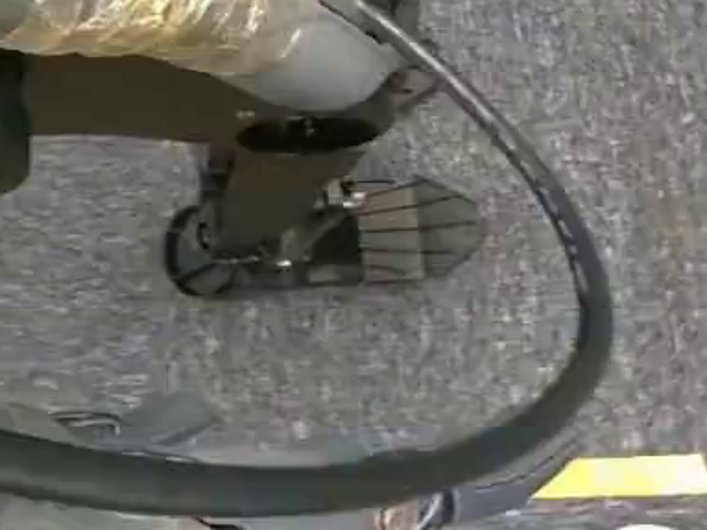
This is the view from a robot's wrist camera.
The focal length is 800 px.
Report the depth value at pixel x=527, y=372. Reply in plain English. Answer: Its depth is about 33.8 cm.
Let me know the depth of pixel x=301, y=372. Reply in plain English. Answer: It's 35.0 cm away.
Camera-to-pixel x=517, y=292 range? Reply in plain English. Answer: 34.6 cm, roughly.
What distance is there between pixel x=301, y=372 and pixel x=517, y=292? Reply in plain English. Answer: About 9.9 cm, straight-line.
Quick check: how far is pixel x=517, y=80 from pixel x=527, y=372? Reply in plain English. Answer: It comes to 13.1 cm.
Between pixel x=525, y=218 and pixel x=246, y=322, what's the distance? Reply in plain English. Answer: 13.1 cm or so.
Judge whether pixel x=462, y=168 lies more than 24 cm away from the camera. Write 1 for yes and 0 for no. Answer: 1
